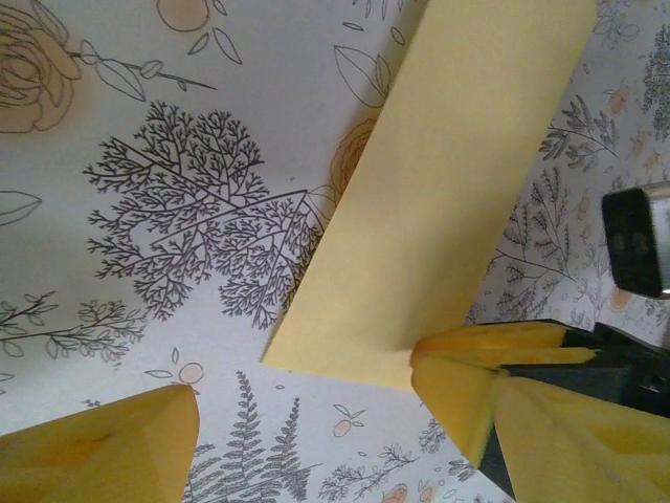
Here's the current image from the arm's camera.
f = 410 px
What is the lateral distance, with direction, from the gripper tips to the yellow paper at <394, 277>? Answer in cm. 2.0 cm right
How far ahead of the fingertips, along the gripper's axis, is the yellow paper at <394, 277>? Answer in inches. about 2.9 in
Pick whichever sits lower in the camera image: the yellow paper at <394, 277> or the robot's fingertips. the robot's fingertips
